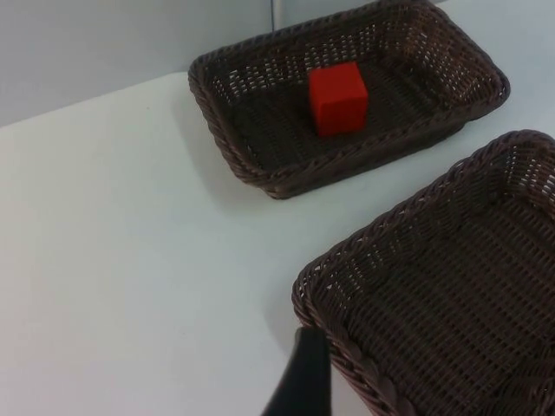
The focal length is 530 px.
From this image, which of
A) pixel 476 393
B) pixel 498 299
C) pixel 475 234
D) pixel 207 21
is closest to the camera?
pixel 476 393

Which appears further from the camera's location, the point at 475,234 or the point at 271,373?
the point at 475,234

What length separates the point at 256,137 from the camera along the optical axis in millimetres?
572

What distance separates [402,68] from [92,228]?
1.282 feet

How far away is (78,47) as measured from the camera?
1.898ft

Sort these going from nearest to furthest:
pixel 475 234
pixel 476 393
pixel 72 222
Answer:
pixel 476 393 → pixel 475 234 → pixel 72 222

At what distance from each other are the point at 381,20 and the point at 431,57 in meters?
0.07

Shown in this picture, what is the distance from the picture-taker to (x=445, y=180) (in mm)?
473

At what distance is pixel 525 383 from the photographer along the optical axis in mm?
406

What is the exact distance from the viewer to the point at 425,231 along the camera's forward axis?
48.3cm

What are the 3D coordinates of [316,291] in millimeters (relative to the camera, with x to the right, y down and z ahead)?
(28, 59, 424)

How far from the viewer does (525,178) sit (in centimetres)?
51.0

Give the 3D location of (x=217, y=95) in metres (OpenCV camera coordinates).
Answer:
(-0.068, -0.130, 0.568)

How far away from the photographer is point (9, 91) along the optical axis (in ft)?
1.92

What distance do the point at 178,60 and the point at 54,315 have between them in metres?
0.33

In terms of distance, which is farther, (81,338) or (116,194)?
(116,194)

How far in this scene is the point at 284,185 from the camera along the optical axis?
482 mm

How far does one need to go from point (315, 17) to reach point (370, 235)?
0.36 m

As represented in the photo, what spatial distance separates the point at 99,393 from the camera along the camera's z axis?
44.1 centimetres

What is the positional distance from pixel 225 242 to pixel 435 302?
0.666 feet

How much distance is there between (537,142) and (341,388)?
28.4cm

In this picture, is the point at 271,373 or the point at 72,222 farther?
the point at 72,222

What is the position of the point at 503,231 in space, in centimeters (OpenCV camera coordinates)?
(20.7, 1.3, 50.0)
